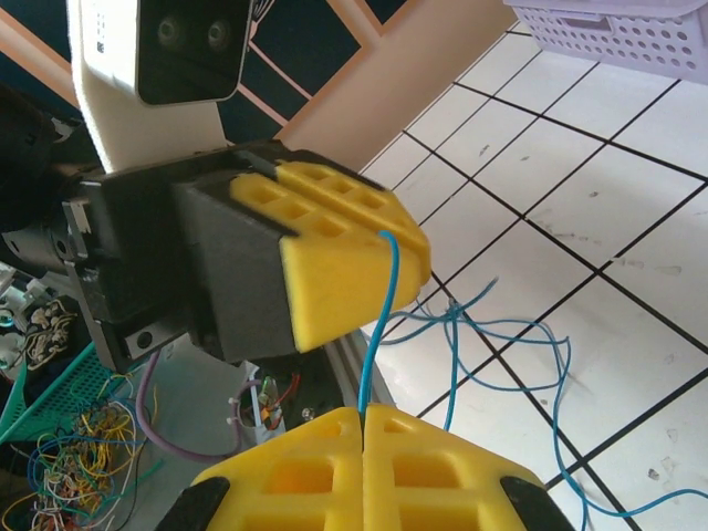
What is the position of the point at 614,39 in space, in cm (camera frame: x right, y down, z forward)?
(24.5, -21.7, 40.6)

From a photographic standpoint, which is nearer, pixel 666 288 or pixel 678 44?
pixel 666 288

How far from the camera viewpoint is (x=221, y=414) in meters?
0.56

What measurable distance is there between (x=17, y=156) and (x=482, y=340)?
328 millimetres

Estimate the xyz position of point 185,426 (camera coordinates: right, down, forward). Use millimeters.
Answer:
(-230, 213, 592)

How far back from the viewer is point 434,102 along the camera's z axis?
645 millimetres

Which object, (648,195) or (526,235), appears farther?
(526,235)

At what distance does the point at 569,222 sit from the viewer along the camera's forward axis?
37.6 cm

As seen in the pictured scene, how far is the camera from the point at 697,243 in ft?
0.97

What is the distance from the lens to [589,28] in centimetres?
42.1

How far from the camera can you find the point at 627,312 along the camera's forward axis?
303 mm

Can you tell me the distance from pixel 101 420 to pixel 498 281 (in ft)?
2.03

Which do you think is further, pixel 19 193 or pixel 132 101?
pixel 19 193

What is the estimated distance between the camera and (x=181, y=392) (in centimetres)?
65.3

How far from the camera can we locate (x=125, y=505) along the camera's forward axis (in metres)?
0.57

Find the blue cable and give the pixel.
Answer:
(381, 322)

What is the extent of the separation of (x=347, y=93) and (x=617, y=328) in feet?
1.75

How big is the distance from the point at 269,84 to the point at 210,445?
1.663 feet
